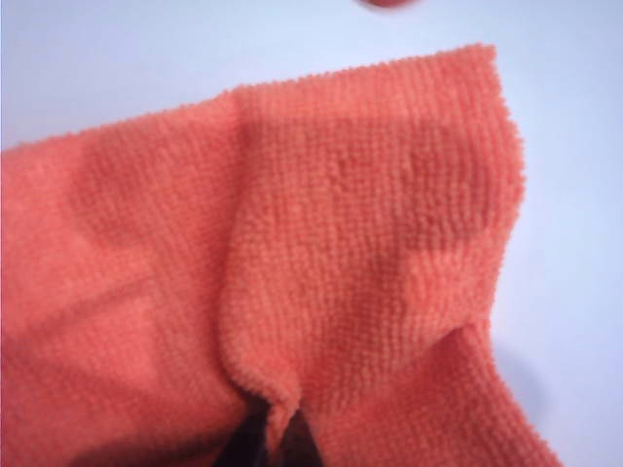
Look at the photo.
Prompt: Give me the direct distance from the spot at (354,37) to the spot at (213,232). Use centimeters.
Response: 6.5 cm

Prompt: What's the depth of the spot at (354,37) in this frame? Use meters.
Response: 0.122 m

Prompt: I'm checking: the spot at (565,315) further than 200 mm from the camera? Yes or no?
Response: No

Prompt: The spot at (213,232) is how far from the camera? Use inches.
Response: 4.5 in

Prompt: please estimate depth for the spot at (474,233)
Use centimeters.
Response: 9.8 cm

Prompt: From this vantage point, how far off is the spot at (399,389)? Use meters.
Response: 0.103 m

